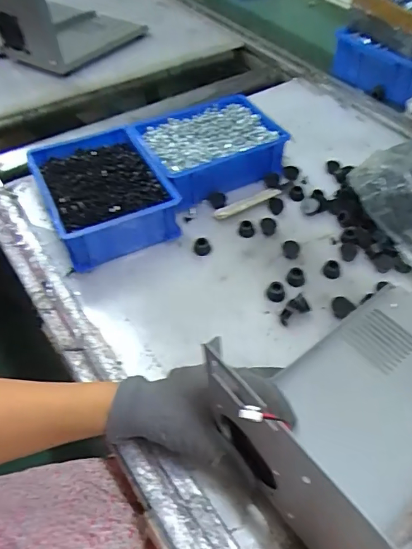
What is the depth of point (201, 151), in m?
0.63
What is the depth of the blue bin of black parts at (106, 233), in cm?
59.2
